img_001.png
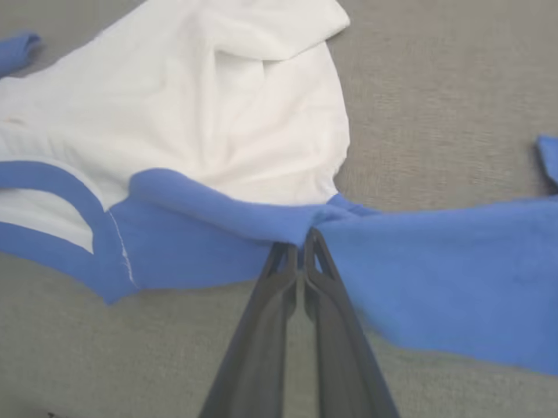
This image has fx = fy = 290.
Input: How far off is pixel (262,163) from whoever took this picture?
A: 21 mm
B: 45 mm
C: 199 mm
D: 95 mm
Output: C
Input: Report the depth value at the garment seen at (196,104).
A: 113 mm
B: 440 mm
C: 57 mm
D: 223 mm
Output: D
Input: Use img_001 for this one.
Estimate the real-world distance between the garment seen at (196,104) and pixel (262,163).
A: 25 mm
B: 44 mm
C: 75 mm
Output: C
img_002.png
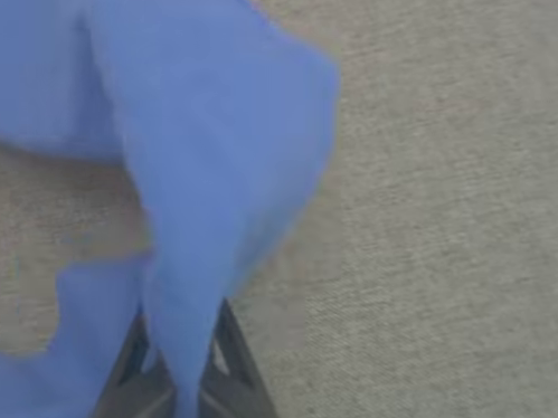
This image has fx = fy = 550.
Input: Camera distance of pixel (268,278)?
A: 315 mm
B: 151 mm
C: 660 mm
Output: B
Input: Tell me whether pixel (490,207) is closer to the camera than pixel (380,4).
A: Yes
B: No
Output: A
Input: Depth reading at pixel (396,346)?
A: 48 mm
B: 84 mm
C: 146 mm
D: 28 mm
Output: C
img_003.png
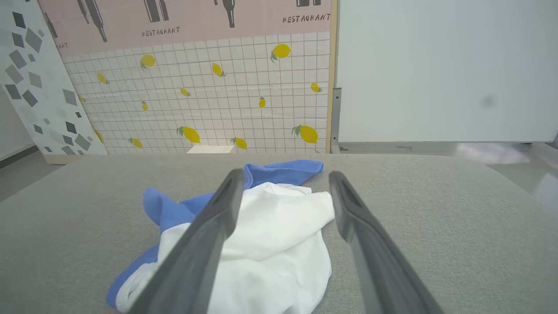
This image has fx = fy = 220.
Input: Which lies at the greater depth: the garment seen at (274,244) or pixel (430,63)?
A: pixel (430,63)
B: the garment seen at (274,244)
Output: A
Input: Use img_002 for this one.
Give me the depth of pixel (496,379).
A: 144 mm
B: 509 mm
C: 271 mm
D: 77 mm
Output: A
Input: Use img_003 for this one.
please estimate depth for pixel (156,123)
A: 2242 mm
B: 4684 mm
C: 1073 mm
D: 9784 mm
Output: C
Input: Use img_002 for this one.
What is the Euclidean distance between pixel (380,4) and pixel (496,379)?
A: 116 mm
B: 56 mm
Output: A
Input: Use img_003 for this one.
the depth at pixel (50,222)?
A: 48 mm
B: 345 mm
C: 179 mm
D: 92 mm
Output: B
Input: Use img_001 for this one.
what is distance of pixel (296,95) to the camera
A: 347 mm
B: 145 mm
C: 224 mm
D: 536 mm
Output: C
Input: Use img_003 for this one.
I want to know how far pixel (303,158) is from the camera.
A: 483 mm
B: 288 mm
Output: A
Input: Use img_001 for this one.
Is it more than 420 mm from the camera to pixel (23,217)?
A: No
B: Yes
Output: A
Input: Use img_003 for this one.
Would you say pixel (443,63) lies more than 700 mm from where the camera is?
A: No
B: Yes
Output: B
